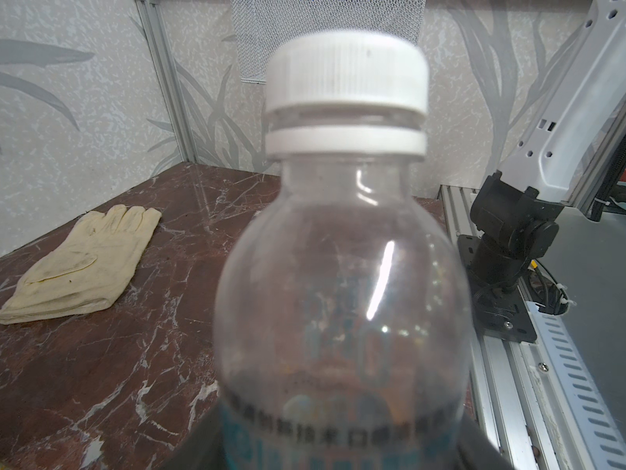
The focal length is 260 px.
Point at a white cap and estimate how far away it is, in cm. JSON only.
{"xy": [332, 67], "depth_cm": 4.8}
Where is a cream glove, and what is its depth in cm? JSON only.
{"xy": [76, 281], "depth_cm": 37.8}
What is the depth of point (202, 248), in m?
0.457
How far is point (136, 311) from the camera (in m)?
0.351
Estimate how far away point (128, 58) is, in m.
0.602
